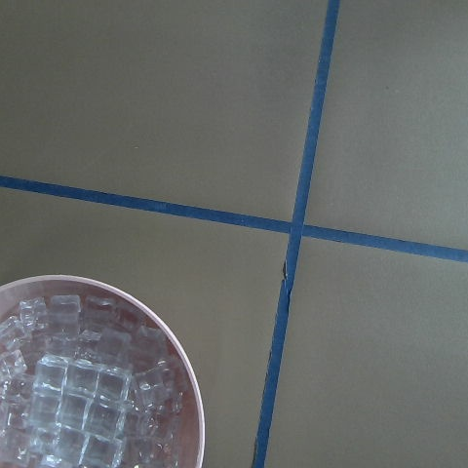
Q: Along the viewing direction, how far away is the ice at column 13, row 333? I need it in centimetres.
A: approx. 34.9 centimetres
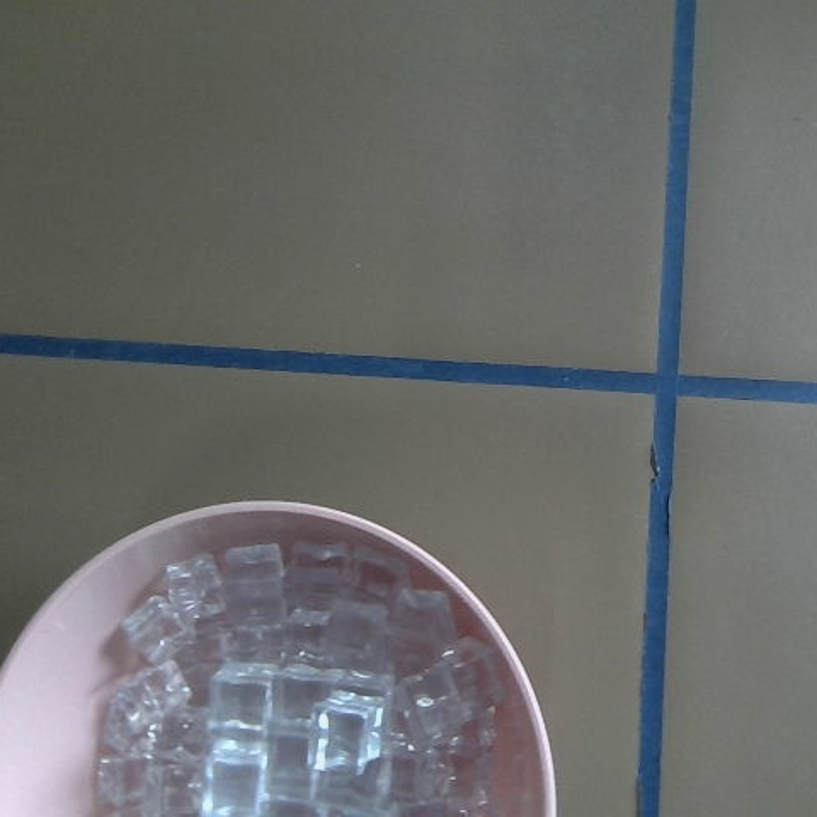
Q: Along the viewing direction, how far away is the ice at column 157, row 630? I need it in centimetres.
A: approx. 32.1 centimetres
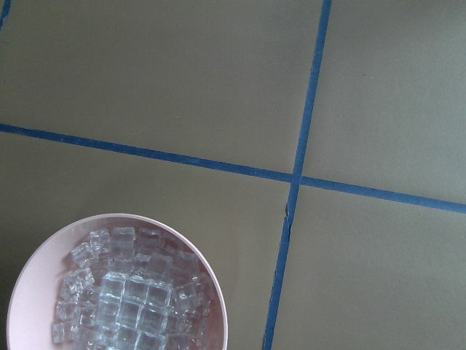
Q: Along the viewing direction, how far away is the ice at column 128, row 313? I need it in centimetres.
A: approx. 33.8 centimetres
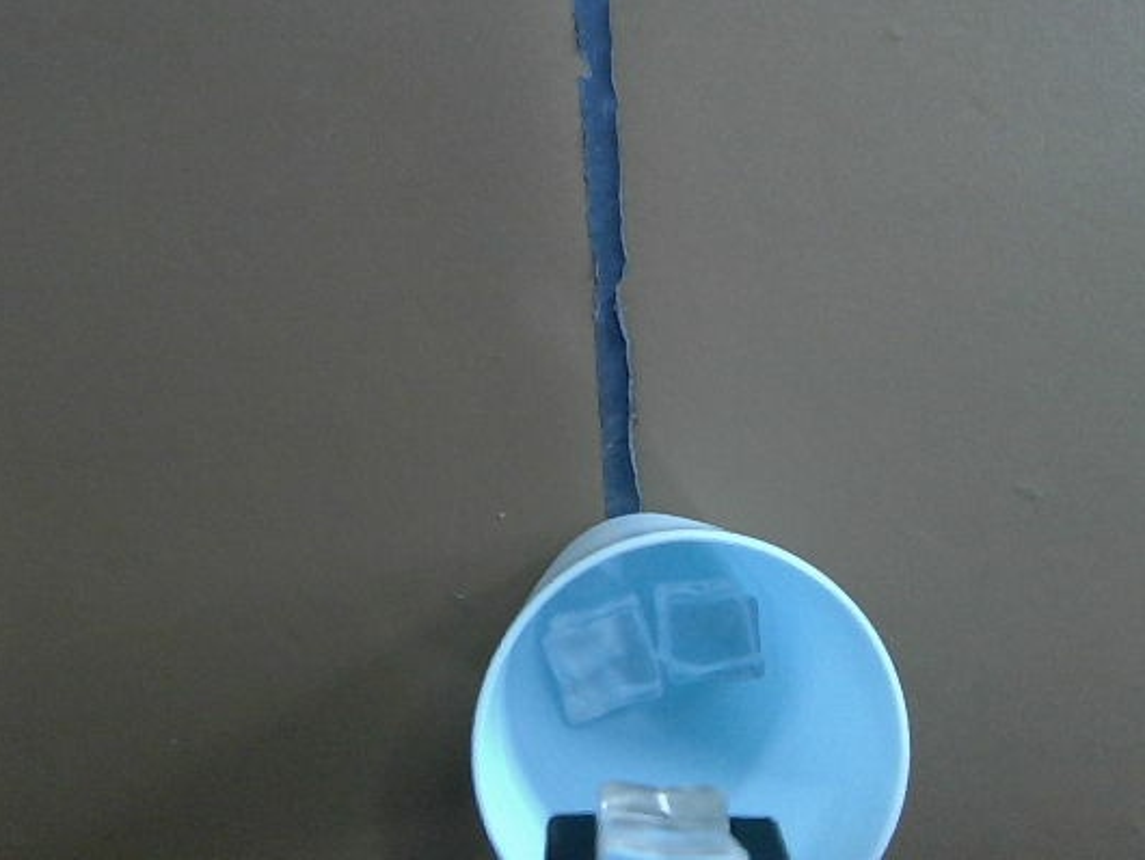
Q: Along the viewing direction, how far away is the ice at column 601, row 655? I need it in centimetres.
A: approx. 24.6 centimetres
